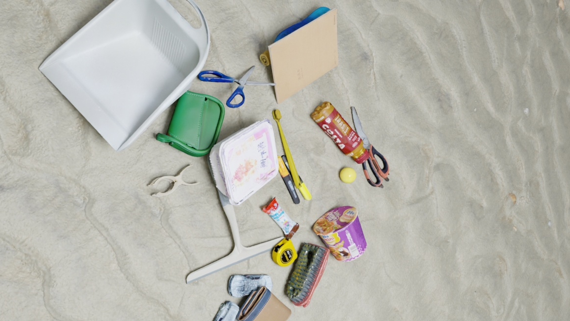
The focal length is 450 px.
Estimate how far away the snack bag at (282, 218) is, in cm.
103.1
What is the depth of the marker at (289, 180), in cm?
105.2
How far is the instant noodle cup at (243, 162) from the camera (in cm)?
94.3
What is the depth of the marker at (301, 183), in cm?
106.5
